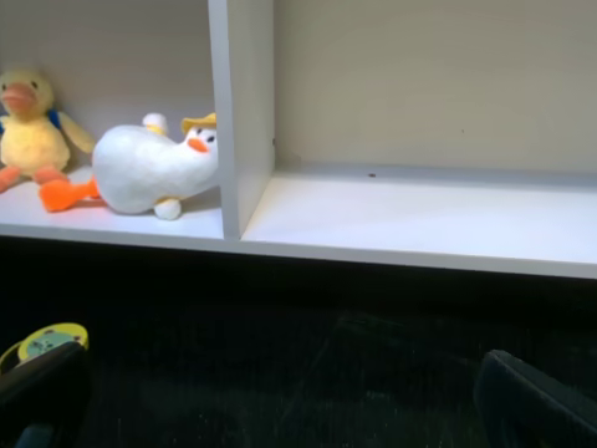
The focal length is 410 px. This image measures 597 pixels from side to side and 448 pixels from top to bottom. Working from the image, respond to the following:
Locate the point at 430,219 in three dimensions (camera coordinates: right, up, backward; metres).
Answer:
(0.116, 0.004, -0.362)

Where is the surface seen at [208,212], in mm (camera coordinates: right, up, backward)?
(-81, 10, -362)

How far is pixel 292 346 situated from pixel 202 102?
0.278m

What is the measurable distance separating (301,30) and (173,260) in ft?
0.943

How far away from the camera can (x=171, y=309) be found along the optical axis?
1.260ft

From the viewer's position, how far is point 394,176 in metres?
0.459

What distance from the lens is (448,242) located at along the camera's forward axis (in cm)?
32.7

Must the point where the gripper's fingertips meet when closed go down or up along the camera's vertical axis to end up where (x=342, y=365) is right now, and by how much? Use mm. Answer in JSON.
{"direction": "down", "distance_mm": 81}

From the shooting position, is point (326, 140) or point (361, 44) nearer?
point (361, 44)

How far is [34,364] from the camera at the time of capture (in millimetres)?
79

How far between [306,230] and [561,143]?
0.321m

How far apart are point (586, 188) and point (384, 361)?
293mm

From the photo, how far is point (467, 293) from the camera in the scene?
409 mm

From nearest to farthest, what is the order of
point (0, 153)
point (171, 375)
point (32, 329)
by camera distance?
point (171, 375) < point (32, 329) < point (0, 153)

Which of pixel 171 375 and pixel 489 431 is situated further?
pixel 171 375

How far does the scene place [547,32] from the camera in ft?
1.354

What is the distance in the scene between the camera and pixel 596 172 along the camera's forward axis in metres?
0.469

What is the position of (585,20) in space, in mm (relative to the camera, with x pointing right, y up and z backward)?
(279, 198, -406)

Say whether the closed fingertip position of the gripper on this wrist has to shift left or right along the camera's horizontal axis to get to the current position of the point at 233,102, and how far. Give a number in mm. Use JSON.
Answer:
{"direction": "left", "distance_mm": 43}

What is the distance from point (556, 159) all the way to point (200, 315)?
42.2cm

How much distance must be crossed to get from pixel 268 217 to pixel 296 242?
2.01 inches

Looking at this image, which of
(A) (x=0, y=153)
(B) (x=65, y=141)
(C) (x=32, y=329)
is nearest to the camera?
(C) (x=32, y=329)

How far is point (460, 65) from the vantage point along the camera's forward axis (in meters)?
0.432

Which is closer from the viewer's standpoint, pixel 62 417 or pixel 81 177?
pixel 62 417

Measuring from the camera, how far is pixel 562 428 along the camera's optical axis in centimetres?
6.9

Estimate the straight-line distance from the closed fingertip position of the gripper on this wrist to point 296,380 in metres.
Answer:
0.227

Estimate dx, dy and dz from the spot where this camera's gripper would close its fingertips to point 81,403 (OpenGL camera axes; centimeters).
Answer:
(-4.7, -1.0, 0.8)
